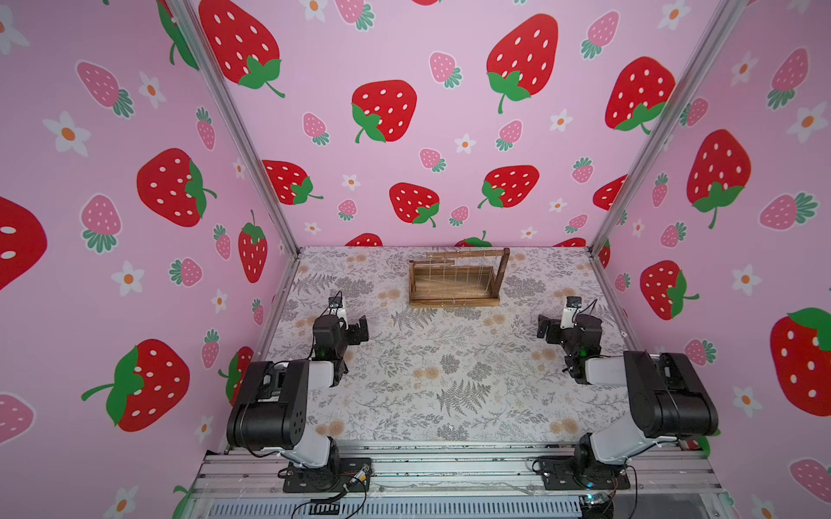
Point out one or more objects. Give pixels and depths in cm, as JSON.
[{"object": "wooden jewelry display stand", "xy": [446, 279], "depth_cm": 115.4}, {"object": "aluminium rail frame", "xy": [245, 483], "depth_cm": 75.3}]
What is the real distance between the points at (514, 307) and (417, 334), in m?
0.343
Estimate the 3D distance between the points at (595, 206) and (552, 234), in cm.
17.4
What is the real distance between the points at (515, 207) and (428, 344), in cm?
58.1
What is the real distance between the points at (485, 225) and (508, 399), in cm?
62.5
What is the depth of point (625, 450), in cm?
57.0
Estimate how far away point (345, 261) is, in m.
1.204
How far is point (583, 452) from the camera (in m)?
0.676
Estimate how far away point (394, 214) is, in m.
1.157
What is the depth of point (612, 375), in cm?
61.3
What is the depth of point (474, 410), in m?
0.856
